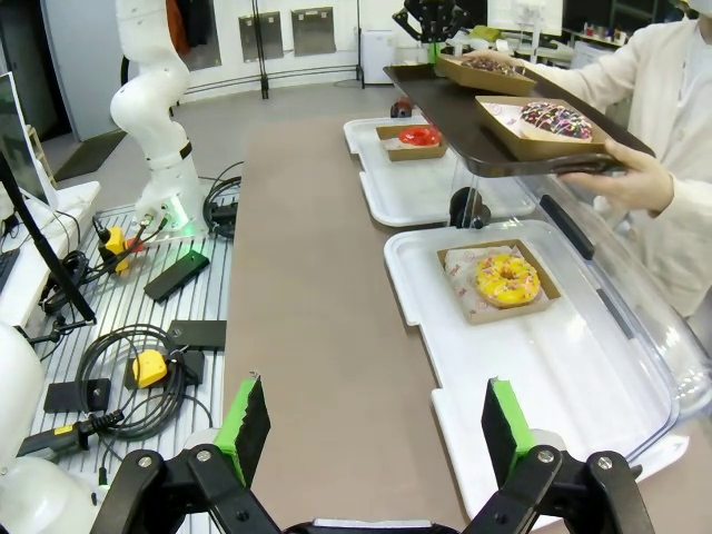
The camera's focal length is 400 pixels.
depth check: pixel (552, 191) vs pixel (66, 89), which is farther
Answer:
Looks like pixel (66, 89).
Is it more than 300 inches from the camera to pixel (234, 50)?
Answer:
no
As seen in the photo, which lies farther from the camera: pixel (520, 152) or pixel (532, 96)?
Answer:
The farther one is pixel (532, 96).
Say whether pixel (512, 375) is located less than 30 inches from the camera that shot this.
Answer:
yes
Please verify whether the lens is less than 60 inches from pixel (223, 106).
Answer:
no
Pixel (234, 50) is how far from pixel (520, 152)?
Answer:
I'd say 153.8 inches.
